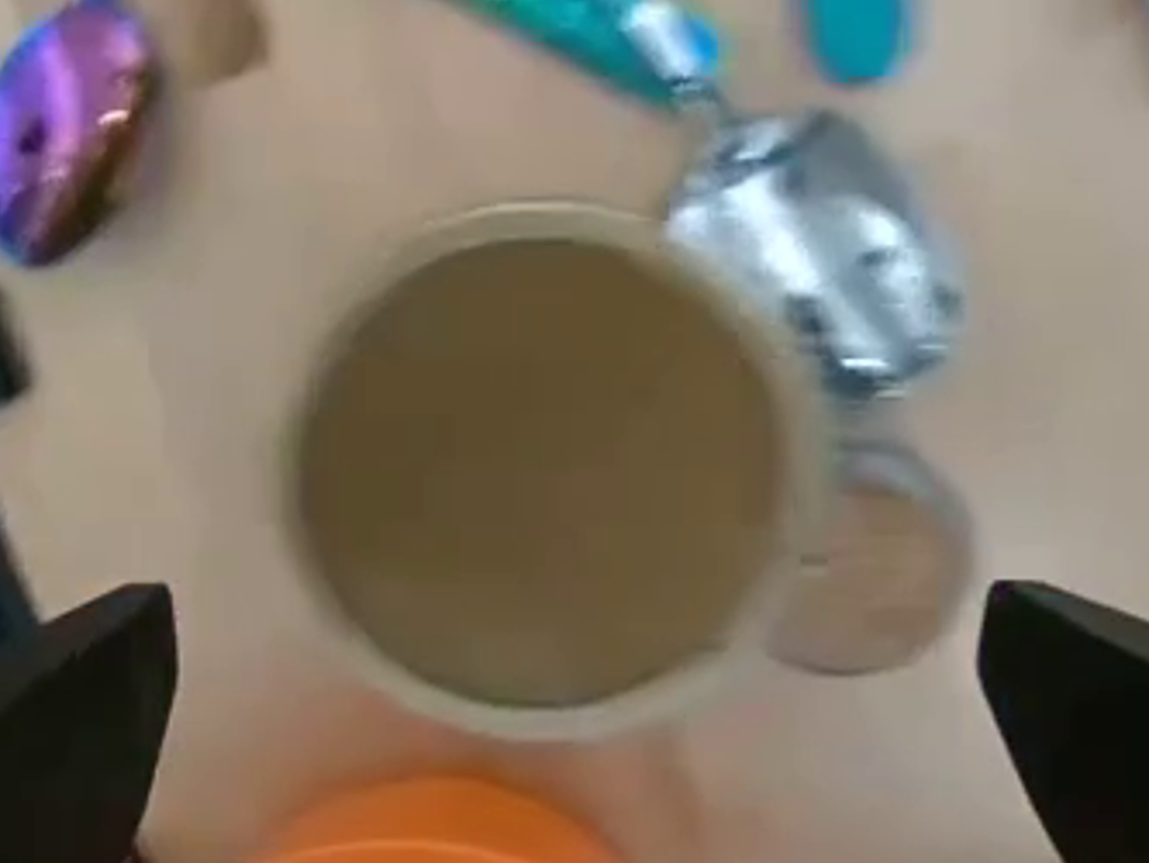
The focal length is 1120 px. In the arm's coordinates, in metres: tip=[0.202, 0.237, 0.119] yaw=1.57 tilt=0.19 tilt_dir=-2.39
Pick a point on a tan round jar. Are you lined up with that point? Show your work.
Tan round jar: at (550, 464)
Going straight down, the gripper lands at: (579, 592)
Offset right in the image ≈ -0.003 m
Offset up in the image ≈ 0.014 m
Image right, in the arm's axes = (cos(yaw), sin(yaw)) = (cos(1.57), sin(1.57)) = (0.001, 1.000)
Image up, in the arm's axes = (-sin(yaw), cos(yaw)) = (-1.000, 0.001)
Move = offset right × image right + offset up × image up = -0.003 × (0.001, 1.000) + 0.014 × (-1.000, 0.001) = (-0.014, -0.003) m
Target = tip + move = (0.202, 0.237) + (-0.014, -0.003) = (0.188, 0.234) m
Distance to move = √((-0.014)² + (-0.003)²) = 0.014 m
Lined up (within 0.02 m)? 0.014 < 0.02, so yes
